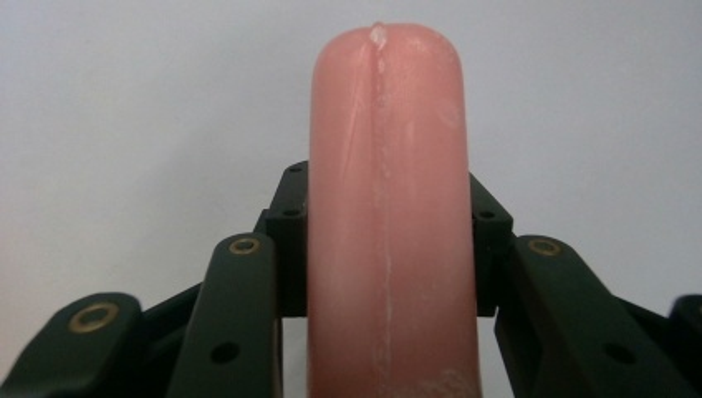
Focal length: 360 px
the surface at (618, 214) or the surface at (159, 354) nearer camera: The surface at (159, 354)
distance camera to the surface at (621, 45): 18.6 cm
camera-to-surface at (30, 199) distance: 15.6 cm
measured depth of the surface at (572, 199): 16.6 cm
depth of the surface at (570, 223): 16.3 cm
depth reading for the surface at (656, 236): 16.3 cm
